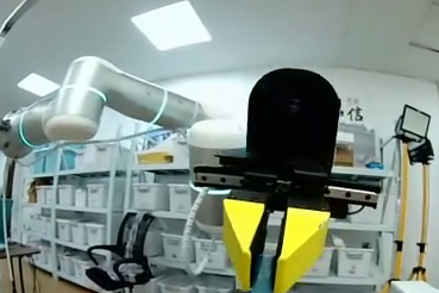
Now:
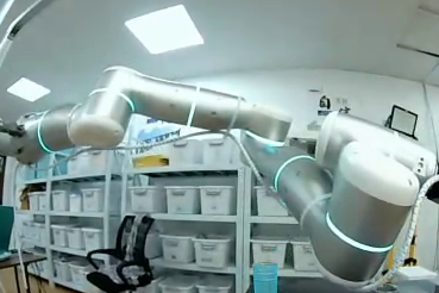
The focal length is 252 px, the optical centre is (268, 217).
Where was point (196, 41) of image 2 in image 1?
[204, 37]
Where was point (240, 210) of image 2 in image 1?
hidden
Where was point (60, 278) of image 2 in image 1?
[63, 271]
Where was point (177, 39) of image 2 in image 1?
[184, 36]
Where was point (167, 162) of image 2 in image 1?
[171, 159]
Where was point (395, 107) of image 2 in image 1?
[407, 107]
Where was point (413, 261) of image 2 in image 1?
[422, 270]
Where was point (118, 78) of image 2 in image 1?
[88, 73]
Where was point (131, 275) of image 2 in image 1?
[129, 273]
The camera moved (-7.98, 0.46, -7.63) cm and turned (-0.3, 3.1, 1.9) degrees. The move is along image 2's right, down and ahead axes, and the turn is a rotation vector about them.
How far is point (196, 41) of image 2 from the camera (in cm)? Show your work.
In image 1: (204, 37)
Lens distortion: too large to triangulate
Estimated depth ≈ 189.8 cm
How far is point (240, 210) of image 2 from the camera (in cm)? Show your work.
In image 1: hidden, so can't triangulate
Estimated depth ≈ 198.9 cm
